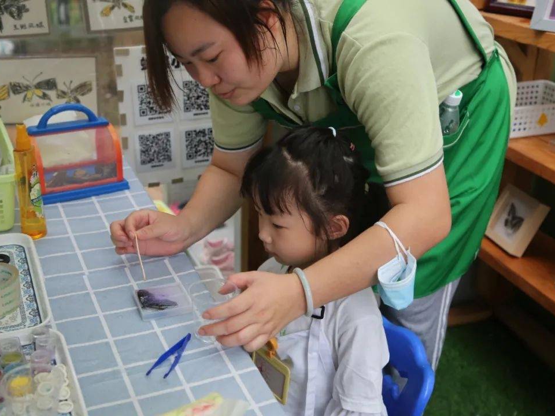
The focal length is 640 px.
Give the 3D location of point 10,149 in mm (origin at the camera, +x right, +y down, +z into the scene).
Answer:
(-567, -125, 1363)

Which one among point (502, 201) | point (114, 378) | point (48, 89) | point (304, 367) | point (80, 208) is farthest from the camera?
point (502, 201)

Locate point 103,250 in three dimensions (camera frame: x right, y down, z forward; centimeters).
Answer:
(-34, 8, 127)

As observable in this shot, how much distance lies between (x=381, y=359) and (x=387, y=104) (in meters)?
0.44

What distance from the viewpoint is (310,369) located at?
1130 millimetres

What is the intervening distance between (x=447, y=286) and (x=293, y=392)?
41 centimetres

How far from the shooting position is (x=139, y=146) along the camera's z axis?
1917 mm

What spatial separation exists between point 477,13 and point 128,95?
1029mm

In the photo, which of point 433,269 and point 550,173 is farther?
point 550,173

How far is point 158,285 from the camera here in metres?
1.15

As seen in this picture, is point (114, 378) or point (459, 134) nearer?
point (114, 378)

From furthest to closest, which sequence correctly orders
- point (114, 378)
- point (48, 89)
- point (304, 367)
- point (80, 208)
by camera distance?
point (48, 89) → point (80, 208) → point (304, 367) → point (114, 378)

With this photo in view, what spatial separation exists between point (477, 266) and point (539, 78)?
2.35ft

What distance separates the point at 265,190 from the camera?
1.13 m

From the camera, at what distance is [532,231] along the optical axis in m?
1.95

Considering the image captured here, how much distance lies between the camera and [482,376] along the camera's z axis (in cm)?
208

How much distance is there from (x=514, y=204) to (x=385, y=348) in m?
1.13

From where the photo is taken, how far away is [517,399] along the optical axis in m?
1.98

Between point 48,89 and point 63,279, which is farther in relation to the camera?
point 48,89

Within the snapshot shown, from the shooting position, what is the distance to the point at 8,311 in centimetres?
103

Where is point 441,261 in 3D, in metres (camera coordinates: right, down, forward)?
(0.32, 0.10, 1.24)

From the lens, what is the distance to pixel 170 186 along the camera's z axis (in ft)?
7.17

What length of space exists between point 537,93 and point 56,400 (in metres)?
1.67
